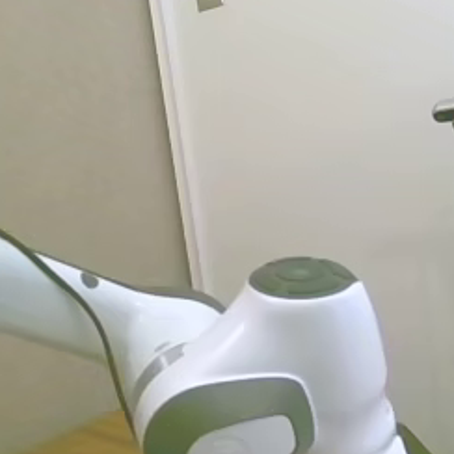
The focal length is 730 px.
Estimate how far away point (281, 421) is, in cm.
45.5
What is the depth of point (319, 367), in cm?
46.3
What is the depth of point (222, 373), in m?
0.455
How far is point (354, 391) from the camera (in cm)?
47.5
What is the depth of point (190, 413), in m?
0.445
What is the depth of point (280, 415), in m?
0.453
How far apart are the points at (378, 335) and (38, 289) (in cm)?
23.2
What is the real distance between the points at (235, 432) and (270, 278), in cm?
10.1
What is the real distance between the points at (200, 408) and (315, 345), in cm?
8.2
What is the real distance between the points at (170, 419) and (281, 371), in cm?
7.6
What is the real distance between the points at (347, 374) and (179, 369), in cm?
10.7
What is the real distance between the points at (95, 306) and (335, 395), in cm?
18.4
